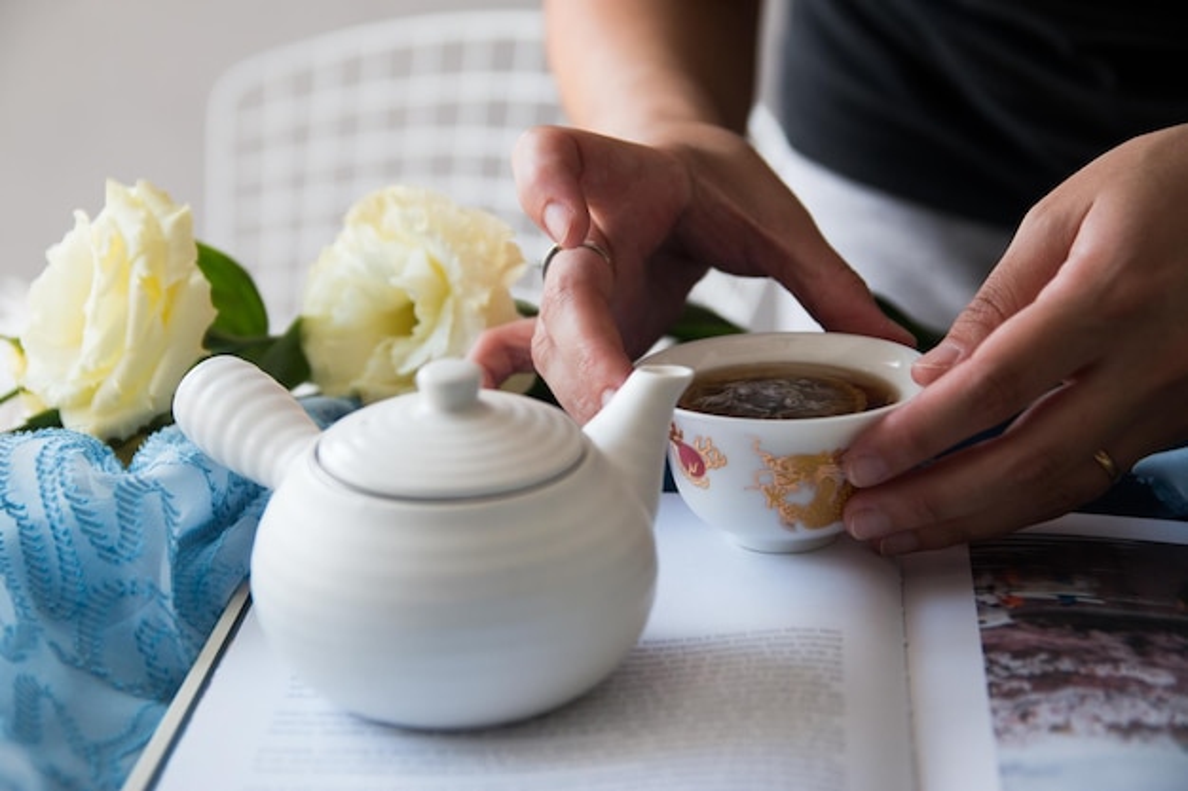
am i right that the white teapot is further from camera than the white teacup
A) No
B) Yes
A) No
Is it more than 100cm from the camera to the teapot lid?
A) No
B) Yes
A) No
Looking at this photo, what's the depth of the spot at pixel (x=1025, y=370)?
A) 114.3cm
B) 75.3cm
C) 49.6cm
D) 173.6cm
B) 75.3cm
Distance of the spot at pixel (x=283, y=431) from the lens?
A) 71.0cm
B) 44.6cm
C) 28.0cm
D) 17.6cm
A) 71.0cm
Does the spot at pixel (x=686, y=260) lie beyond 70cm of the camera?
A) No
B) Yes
B) Yes
